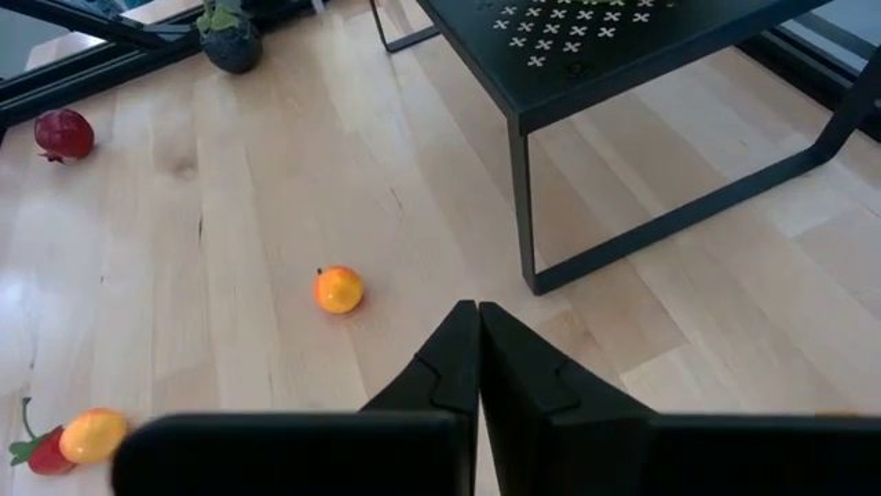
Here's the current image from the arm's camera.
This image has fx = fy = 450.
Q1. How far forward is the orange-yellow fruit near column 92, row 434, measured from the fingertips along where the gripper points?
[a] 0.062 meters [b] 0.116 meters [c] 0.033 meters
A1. [b]

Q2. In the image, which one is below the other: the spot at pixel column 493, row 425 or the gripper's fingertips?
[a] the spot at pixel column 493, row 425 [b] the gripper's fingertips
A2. [a]

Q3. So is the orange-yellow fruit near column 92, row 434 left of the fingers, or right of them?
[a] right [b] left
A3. [b]

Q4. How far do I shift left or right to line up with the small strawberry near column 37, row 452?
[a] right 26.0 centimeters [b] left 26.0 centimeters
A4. [b]

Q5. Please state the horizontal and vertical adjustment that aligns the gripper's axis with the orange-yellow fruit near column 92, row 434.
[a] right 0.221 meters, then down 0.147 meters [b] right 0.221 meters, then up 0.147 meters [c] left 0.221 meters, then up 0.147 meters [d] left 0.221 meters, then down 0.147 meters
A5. [d]

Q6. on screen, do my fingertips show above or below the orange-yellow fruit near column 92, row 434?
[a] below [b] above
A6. [b]

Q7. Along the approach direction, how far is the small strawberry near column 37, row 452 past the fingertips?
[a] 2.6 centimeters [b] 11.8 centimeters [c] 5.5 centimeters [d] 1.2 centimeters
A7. [b]

